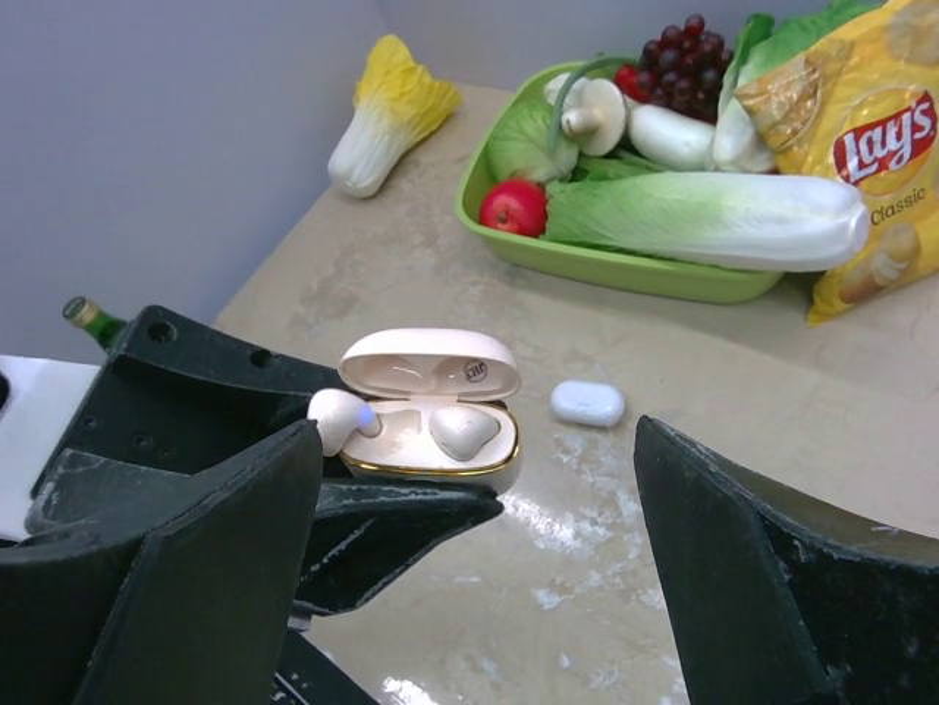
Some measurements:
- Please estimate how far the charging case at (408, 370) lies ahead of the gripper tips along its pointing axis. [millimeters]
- 22 millimeters.
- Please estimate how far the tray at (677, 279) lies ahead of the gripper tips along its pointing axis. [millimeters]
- 313 millimeters.
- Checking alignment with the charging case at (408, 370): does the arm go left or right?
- Left.
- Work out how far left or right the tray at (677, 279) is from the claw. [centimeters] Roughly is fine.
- 18 centimeters right.
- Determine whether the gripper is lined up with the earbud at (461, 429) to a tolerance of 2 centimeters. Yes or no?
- Yes.
